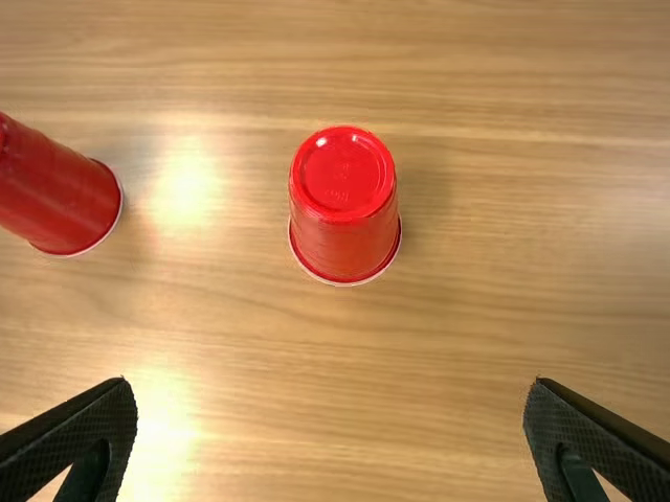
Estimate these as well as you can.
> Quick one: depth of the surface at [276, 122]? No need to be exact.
38 cm
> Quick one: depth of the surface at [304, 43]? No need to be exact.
40 cm
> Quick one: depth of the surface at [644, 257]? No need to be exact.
33 cm
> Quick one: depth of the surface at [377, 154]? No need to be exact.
24 cm
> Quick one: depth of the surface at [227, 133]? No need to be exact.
38 cm
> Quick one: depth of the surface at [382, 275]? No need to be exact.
34 cm
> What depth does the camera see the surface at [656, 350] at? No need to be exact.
31 cm
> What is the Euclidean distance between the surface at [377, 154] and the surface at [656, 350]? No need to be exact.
28 cm
